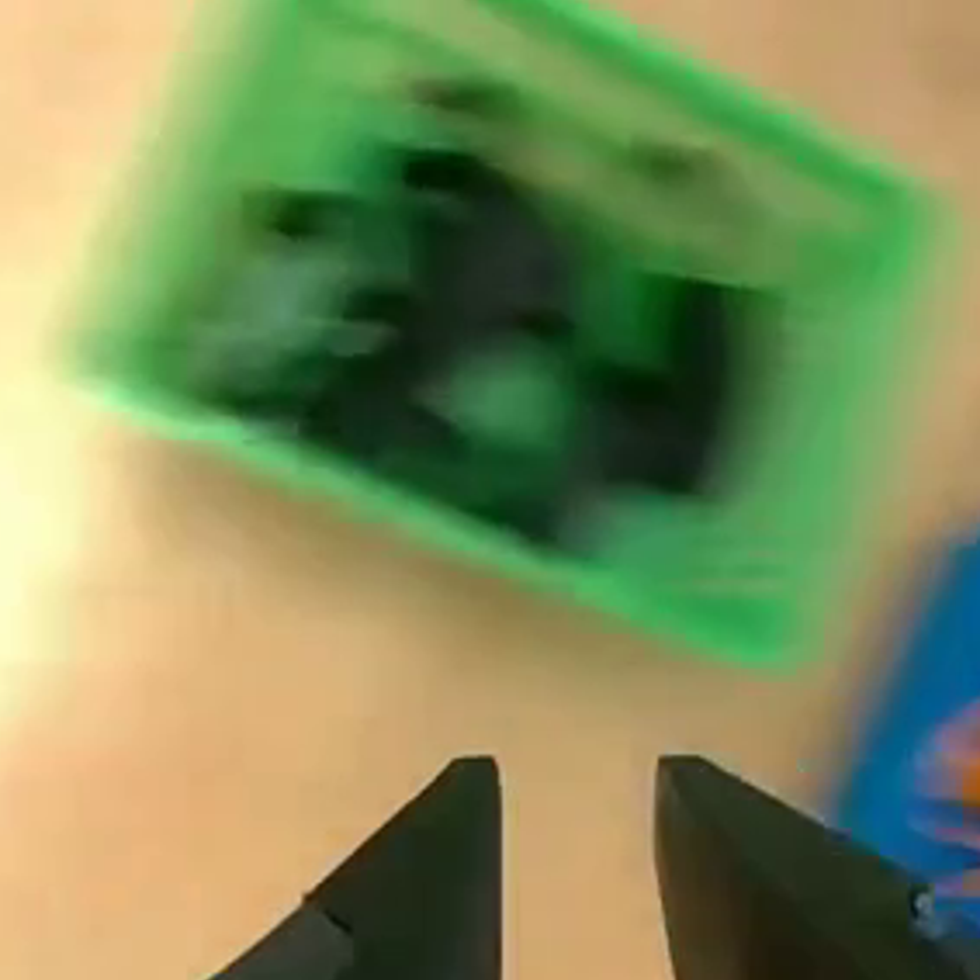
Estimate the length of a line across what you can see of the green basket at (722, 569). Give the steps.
True size ≈ 19.6 cm
Edges: (160, 131), (887, 429)
Size in the image = √((887 - 160)² + (429 - 131)²) = 786 px
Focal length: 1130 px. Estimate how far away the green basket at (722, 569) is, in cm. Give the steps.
Depth = focal length × true size / size in the image = 1130 × 19.6 / 786 = 28.2 cm
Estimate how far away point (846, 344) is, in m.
0.279
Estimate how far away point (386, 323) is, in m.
0.235
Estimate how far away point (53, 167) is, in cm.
24.8
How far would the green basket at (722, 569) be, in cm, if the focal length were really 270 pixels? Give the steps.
Depth = focal length × true size / size in the image = 270 × 19.6 / 786 = 6.7 cm
